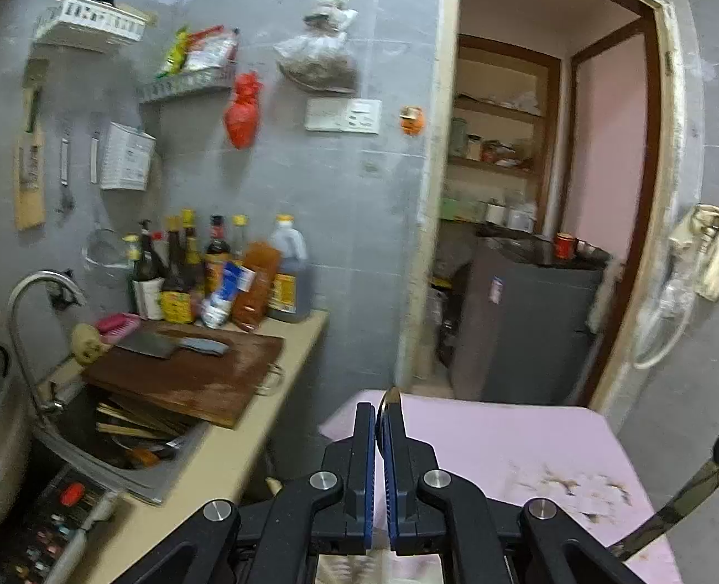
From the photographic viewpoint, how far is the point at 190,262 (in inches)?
30.59

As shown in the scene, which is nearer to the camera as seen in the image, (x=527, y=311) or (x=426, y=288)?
(x=426, y=288)

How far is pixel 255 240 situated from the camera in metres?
0.86

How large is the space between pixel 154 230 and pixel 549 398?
1.68 metres

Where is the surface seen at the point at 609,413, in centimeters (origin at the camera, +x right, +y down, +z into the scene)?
(86.6, 40.1, 89.0)

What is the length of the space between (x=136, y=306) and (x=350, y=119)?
70.0 cm

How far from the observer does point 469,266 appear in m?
1.73

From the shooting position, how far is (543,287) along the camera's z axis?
1.17m

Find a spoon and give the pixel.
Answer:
(395, 394)

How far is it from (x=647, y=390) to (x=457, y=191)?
1.61m

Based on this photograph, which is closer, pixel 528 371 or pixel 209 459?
pixel 209 459

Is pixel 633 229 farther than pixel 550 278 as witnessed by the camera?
No

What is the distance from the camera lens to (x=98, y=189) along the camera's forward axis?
608 mm

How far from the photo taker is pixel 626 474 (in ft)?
1.24

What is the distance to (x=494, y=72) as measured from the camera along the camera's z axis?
5.703 feet

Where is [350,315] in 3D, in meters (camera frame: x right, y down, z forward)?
(-0.024, 0.062, 0.903)

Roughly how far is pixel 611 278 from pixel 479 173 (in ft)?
3.84

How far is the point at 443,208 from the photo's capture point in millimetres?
1900
